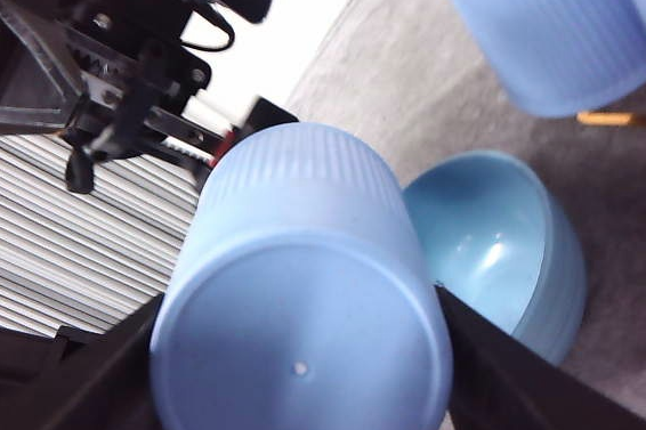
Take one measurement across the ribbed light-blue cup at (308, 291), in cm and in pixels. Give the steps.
Physical size ~ 4.7 cm
Opposite edges: (168, 291), (434, 291)
Apparent size = 434 - 168 = 266 px
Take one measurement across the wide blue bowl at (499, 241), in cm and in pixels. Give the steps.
Physical size ~ 9.4 cm
Opposite edges: (419, 178), (585, 299)
Apparent size = sqrt((585 - 419)**2 + (299 - 178)**2) = 205 px
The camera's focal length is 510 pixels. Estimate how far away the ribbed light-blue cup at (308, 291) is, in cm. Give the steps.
Depth = focal length * physical size / apparent size = 510 * 4.7 / 266 = 9.0 cm
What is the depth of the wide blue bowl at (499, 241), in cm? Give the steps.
Depth = focal length * physical size / apparent size = 510 * 9.4 / 205 = 23.4 cm
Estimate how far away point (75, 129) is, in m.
0.23
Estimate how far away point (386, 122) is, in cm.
46.6
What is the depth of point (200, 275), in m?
0.09
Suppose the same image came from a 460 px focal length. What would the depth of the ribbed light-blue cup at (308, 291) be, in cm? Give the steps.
Depth = focal length * physical size / apparent size = 460 * 4.7 / 266 = 8.1 cm
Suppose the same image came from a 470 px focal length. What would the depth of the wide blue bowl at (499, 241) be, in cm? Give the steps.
Depth = focal length * physical size / apparent size = 470 * 9.4 / 205 = 21.6 cm
